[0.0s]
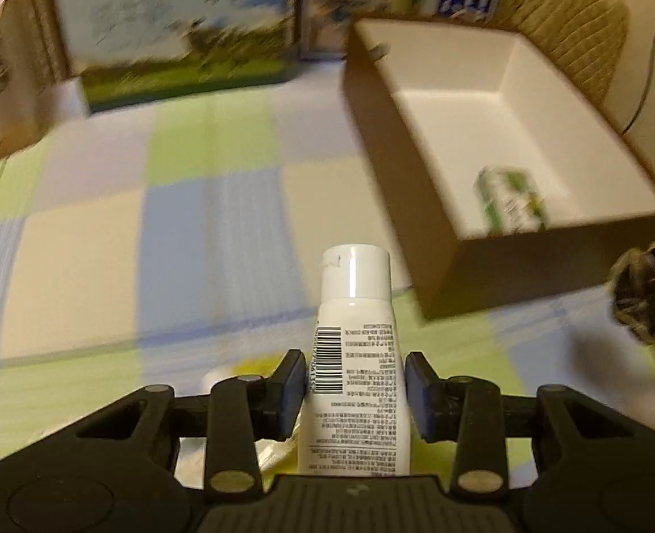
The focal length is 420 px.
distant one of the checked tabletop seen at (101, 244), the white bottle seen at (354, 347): The checked tabletop.
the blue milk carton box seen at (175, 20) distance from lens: 0.412 m.
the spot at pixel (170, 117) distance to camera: 0.480 m.
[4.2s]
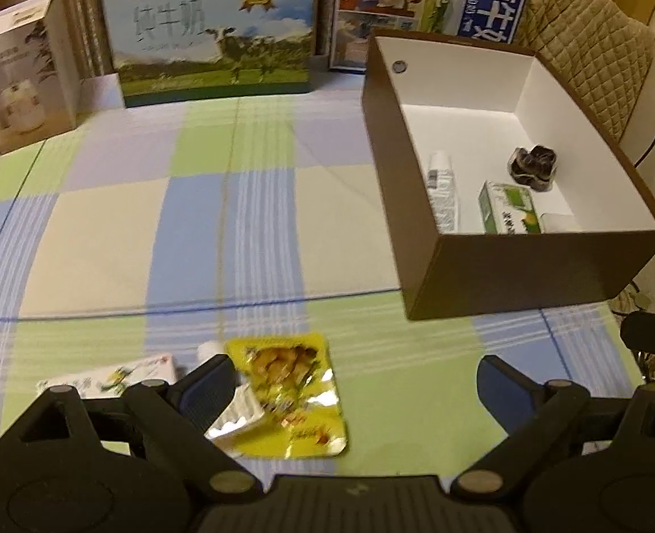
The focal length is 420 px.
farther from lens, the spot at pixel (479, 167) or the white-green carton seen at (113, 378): The spot at pixel (479, 167).
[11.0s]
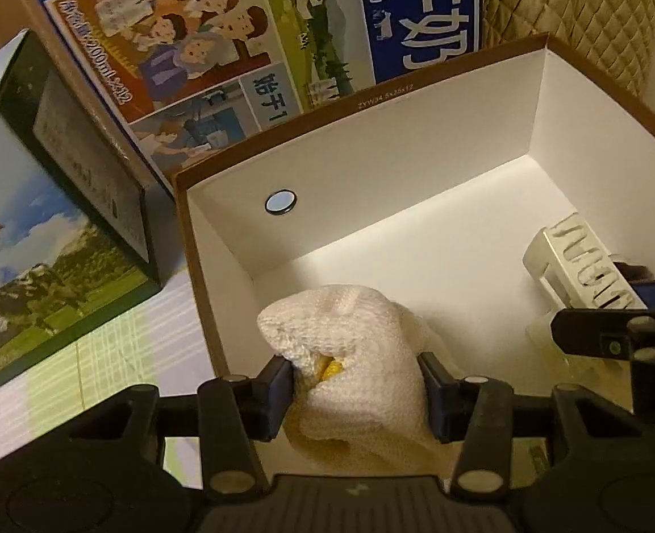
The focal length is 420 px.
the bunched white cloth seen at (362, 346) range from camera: 0.133 m.
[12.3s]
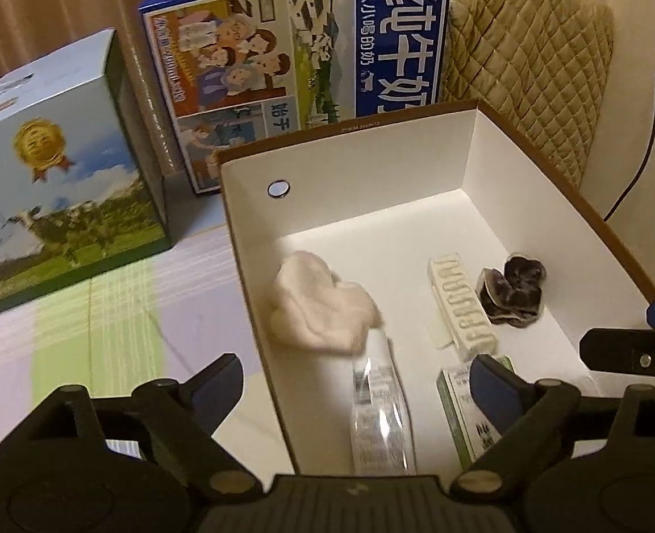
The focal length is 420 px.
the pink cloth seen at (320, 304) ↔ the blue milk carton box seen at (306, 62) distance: 0.221 m.
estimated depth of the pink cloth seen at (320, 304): 0.305 m.
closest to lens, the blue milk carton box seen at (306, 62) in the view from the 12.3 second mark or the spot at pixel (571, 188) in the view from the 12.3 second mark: The spot at pixel (571, 188) in the view from the 12.3 second mark.
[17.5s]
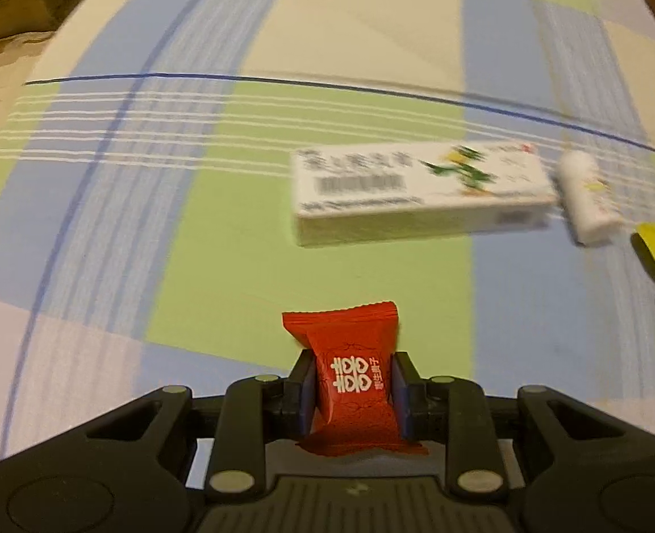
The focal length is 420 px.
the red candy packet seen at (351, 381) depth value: 0.137 m.
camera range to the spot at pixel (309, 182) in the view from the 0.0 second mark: 0.428 m.
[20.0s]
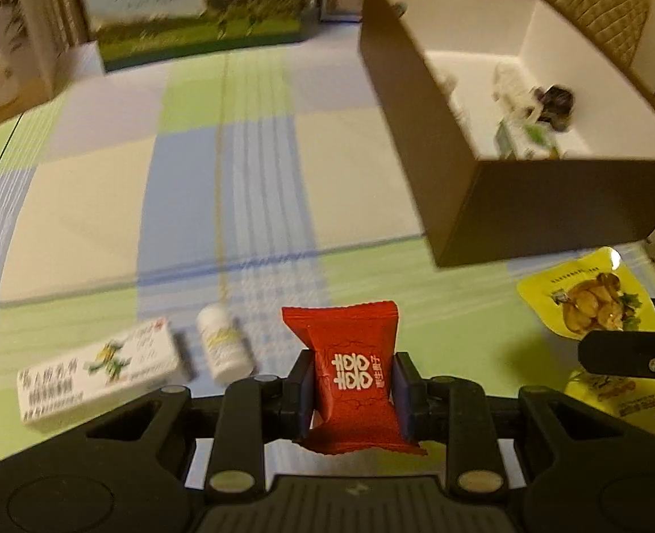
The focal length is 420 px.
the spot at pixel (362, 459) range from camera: 0.240 m.
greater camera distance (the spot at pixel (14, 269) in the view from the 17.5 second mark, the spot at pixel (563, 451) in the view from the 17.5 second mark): The spot at pixel (14, 269) in the view from the 17.5 second mark.
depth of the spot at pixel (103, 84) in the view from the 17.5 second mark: 0.255 m.
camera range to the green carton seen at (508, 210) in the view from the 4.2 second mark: 0.409 m.
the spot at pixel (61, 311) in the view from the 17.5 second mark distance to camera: 0.188 m.
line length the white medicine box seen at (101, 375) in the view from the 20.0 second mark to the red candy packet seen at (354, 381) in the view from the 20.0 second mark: 0.188 m.
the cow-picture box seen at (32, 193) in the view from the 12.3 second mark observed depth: 0.300 m.
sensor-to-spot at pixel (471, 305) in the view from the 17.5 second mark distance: 0.188 m.
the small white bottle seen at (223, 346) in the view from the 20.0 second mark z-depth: 0.258 m.
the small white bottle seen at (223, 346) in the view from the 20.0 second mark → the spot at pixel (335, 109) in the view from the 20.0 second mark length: 0.284 m.
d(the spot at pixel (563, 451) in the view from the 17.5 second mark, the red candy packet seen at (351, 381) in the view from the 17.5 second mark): 0.082 m.
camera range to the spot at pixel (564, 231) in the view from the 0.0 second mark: 0.261 m.
